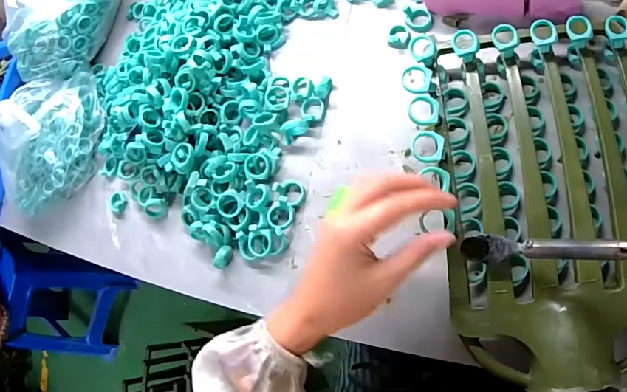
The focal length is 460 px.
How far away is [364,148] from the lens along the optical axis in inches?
18.32

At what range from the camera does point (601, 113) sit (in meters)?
0.34

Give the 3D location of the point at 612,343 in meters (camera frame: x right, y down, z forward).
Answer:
(0.239, 0.120, 0.296)

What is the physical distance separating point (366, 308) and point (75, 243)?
497mm

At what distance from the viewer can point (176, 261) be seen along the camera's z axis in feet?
1.76

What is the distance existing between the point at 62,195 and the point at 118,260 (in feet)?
0.53

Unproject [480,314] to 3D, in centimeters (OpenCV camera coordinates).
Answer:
(13.3, 9.6, 34.1)

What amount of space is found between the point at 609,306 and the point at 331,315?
8.76 inches

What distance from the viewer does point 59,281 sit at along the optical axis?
1338 mm

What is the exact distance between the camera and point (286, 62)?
0.53m

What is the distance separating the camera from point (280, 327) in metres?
0.33

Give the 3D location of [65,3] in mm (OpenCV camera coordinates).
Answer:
(-382, -289, 570)

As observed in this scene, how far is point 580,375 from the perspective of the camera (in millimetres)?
274

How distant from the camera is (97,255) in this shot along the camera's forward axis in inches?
23.42

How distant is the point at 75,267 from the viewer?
130.0 centimetres
